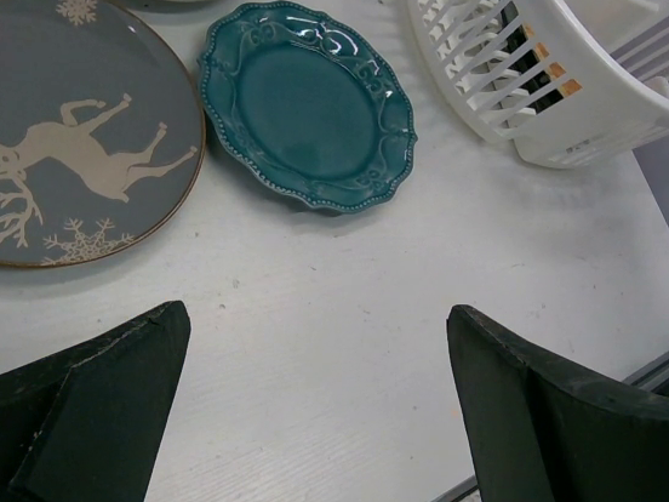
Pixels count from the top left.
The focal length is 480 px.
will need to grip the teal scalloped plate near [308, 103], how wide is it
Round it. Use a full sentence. The teal scalloped plate near [308, 103] measures 20 cm across.
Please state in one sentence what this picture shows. The picture shows a gripper's two dark jaws above a worn white surface that holds a teal plate with a decorative rim, a grey plate with a deer and snowflake design, and a slotted white plastic basket.
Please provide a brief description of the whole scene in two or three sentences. A scuffed white work surface is viewed from above, with two dark gripper jaws reaching in from the lower left and lower right. Towards the top are a grey plate decorated with a pale deer and snowflakes, and a glossy teal plate with a scalloped, embossed rim. A white plastic basket with slotted sides stands at the upper right, and some dark and orange-brown items are visible through its openings.
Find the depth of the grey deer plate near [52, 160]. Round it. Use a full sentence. The camera's distance to the grey deer plate near [52, 160] comes out to 31 cm.
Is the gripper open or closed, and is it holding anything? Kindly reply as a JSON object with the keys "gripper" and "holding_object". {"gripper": "open", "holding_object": false}
